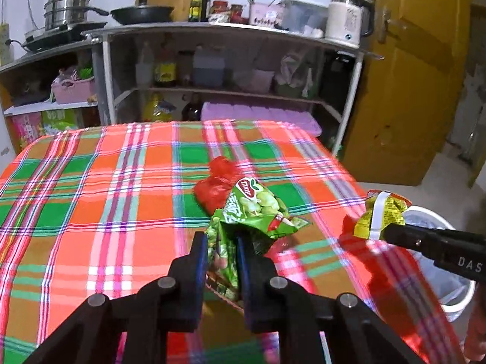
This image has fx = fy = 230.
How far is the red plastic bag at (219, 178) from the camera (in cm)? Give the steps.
Real size ≈ 5.4 cm
Endpoints: (202, 206), (231, 161)
Size in the image = √((231 - 202)² + (206 - 161)²) = 54 px
Distance from the camera = focal length × real size / size in the image = 230 × 5.4 / 54 = 23.0 cm
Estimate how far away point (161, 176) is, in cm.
29.5
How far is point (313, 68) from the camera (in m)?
1.102
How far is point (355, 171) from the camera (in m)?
1.144
